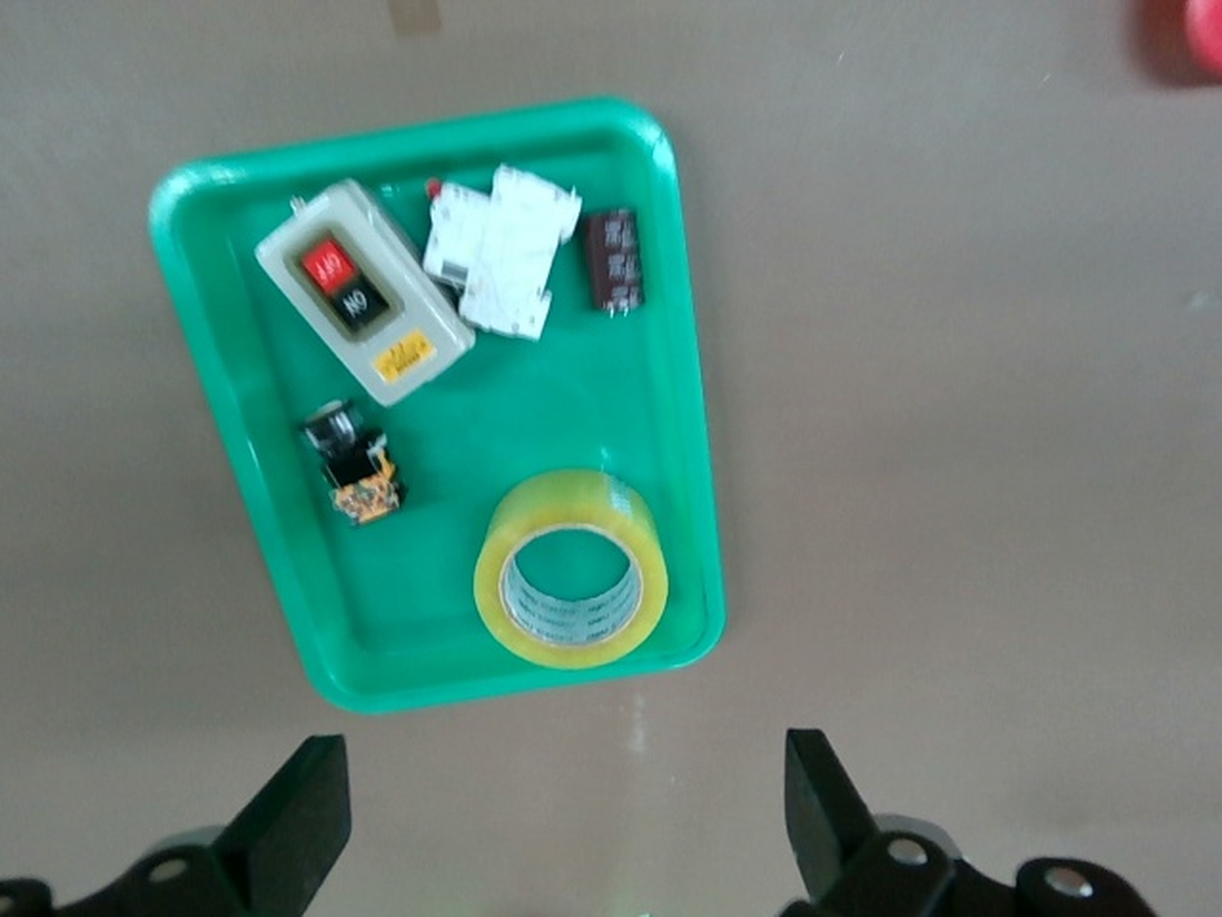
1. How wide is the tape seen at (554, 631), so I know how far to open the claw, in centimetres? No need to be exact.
Around 11 centimetres.
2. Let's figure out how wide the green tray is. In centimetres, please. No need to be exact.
Around 26 centimetres.
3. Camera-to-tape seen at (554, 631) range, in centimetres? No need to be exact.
Around 45 centimetres.
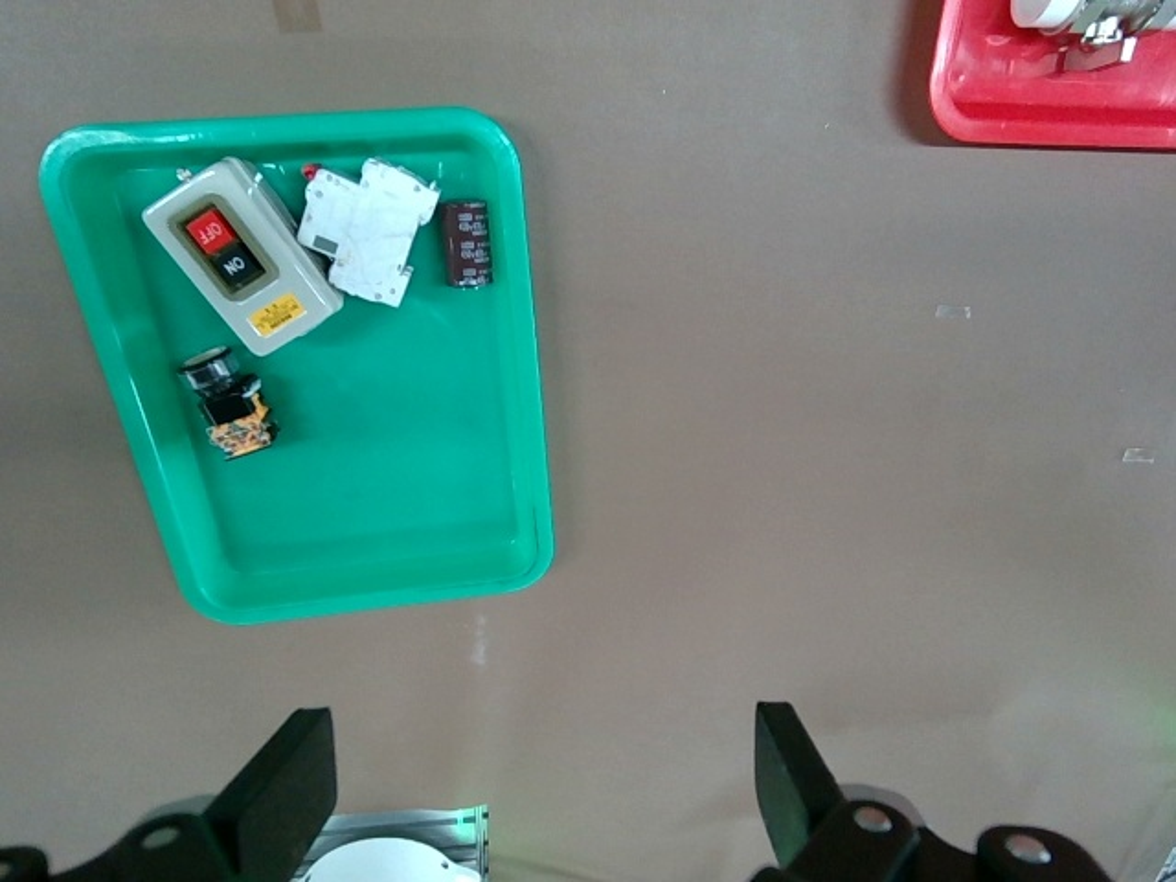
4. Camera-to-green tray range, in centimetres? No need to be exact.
Around 52 centimetres.
